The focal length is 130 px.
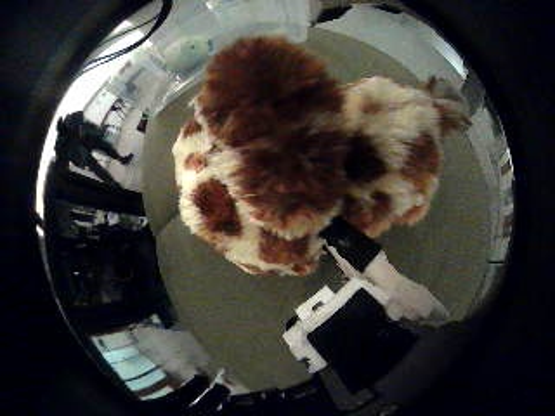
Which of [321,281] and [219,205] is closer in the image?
[219,205]

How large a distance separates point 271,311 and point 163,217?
20.4 centimetres

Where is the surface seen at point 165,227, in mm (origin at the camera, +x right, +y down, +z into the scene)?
(-172, 37, 165)

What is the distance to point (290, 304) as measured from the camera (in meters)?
0.103

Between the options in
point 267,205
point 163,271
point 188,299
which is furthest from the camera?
point 163,271

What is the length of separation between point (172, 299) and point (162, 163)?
0.757 ft

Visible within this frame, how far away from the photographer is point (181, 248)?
14.7 centimetres

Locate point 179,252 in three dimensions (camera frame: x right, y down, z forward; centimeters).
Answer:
(-13.2, 6.5, 14.8)

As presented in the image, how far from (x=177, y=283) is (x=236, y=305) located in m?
0.105

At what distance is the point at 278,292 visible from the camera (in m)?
0.107

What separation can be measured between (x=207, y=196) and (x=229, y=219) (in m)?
0.013

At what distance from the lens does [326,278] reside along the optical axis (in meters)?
0.100

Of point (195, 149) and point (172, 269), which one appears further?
point (172, 269)

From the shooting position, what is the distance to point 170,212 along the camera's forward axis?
0.539ft

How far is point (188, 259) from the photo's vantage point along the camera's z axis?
0.141 meters

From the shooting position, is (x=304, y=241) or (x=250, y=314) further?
(x=250, y=314)

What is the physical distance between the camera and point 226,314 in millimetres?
115

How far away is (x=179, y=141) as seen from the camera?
0.194ft

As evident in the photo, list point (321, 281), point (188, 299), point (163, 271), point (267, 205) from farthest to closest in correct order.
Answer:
point (163, 271) → point (188, 299) → point (321, 281) → point (267, 205)

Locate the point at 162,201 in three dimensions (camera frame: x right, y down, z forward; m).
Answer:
(-0.185, -0.004, 0.171)

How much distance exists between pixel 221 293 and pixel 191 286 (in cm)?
5.1

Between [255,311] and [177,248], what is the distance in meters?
0.131

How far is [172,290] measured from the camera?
0.145m
